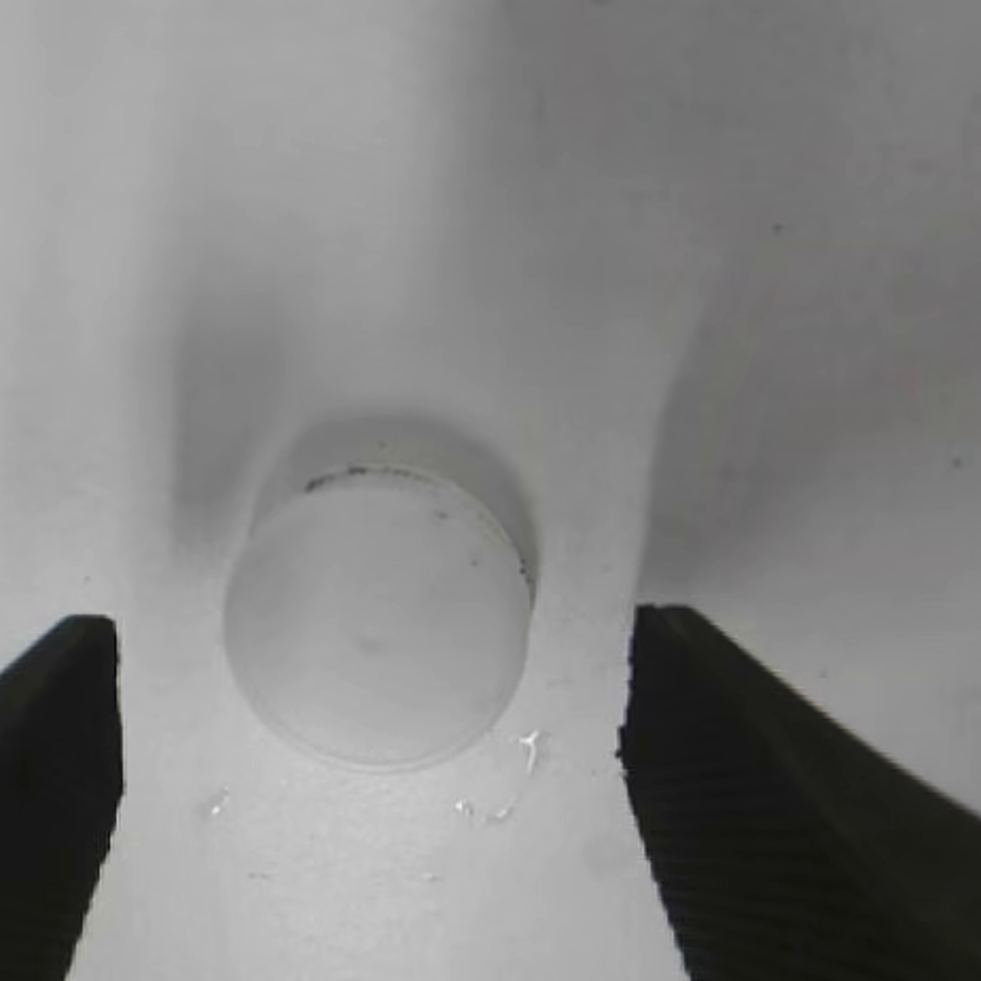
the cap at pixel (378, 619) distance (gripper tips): 2.4 centimeters
